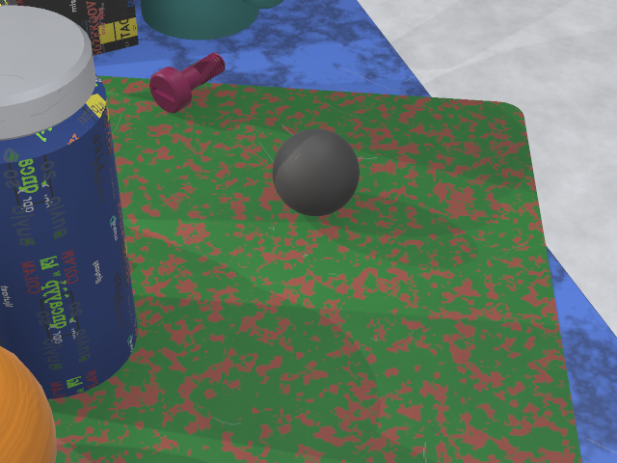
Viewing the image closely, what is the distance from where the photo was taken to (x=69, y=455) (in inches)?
13.46

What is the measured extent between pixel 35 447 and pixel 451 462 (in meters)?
0.147

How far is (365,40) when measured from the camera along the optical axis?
22.12 inches

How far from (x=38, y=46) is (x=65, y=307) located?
0.089 m

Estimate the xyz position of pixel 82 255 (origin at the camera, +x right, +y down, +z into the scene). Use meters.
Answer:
(-0.075, 0.008, 0.316)

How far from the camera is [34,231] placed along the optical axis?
0.299 m

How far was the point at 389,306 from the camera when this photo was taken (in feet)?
1.317

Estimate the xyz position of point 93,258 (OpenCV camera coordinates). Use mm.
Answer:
(-72, 9, 321)

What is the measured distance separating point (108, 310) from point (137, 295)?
0.198ft

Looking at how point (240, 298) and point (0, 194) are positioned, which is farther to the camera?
point (240, 298)

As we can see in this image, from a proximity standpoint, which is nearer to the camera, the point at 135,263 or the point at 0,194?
the point at 0,194

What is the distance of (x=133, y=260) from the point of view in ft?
1.369

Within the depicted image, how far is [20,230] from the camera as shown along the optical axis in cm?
29.7

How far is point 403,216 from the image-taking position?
1.458ft

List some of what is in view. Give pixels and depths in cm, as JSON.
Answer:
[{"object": "ball", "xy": [315, 172], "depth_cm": 41.5}]

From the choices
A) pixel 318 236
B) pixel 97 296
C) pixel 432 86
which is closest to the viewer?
pixel 97 296

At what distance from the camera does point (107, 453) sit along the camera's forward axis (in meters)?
0.343

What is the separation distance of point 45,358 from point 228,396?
7.0 cm
